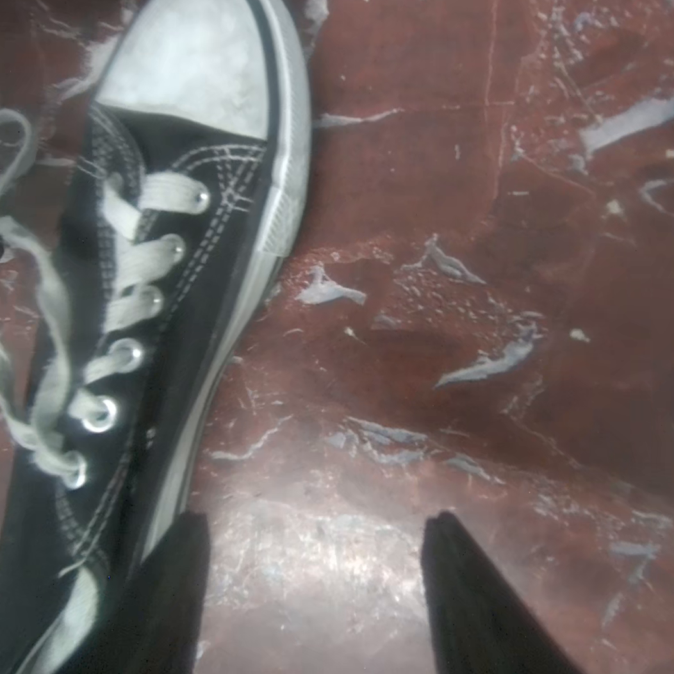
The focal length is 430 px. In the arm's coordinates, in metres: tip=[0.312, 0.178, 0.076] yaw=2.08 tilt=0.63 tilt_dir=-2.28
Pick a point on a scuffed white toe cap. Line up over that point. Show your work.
Scuffed white toe cap: at (188, 67)
Where the gripper would land: (357, 460)
Offset right in the image ≈ -0.045 m
Offset up in the image ≈ 0.118 m
Image right, in the arm's axes = (cos(yaw), sin(yaw)) = (cos(2.08), sin(2.08)) = (-0.487, 0.873)
Image up, in the arm's axes = (-sin(yaw), cos(yaw)) = (-0.873, -0.487)
Move = offset right · image right + offset up · image up = -0.045 · (-0.487, 0.873) + 0.118 · (-0.873, -0.487) = (-0.081, -0.097) m
Target = tip + move = (0.312, 0.178) + (-0.081, -0.097) = (0.231, 0.081) m
Distance to move = √((-0.081)² + (-0.097)²) = 0.126 m
Lined up before the move (within 0.02 m)? 0.126 ≥ 0.02, so no
